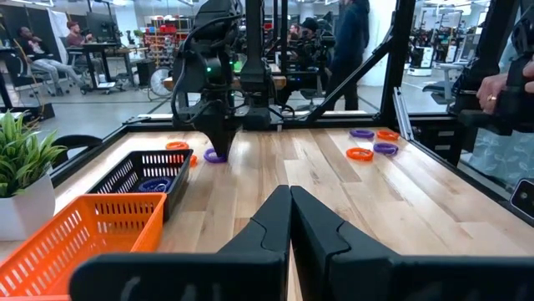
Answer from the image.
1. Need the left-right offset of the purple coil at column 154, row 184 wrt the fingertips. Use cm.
20.8 centimeters left
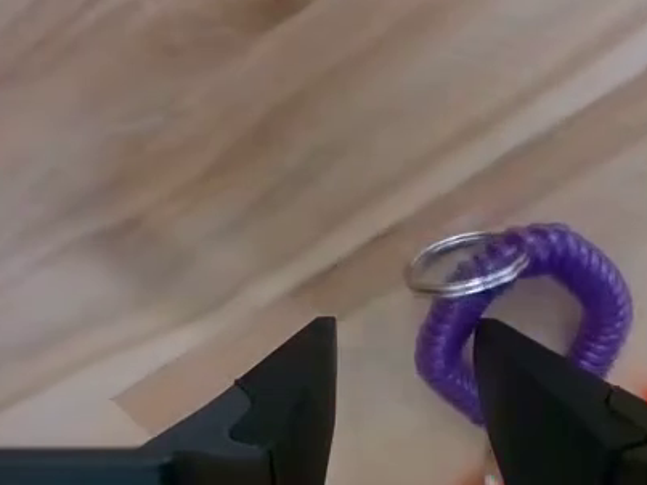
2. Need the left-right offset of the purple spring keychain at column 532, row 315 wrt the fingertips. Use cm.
3.1 centimeters right
